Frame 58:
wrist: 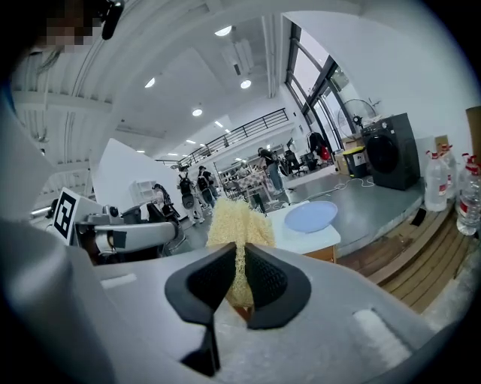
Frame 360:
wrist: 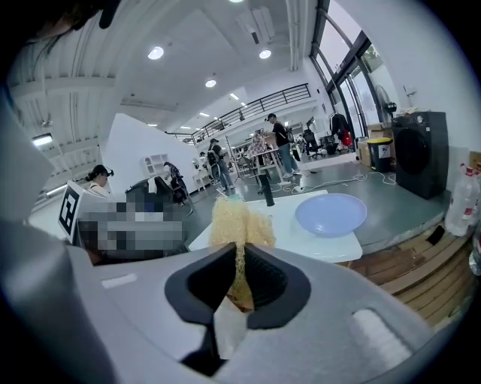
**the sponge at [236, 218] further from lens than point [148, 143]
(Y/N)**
N

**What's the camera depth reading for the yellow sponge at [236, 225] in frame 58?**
approximately 0.11 m

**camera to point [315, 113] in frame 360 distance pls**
approximately 4.38 m

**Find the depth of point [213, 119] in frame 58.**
approximately 6.19 m

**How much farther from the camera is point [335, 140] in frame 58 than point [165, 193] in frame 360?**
0.99 m

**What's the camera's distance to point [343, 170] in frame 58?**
approximately 2.01 m

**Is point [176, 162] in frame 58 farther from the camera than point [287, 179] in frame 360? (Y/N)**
Y

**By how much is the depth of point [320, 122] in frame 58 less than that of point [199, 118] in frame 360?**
3.22 m

